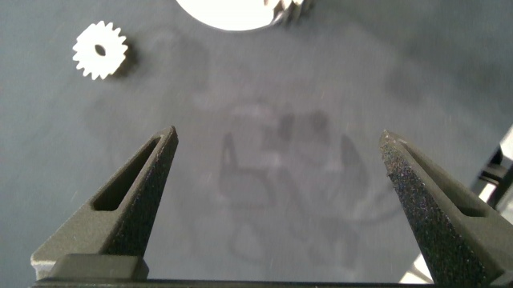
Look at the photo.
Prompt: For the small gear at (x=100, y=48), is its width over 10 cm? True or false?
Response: false

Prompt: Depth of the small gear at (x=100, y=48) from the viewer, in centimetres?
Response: 22.0

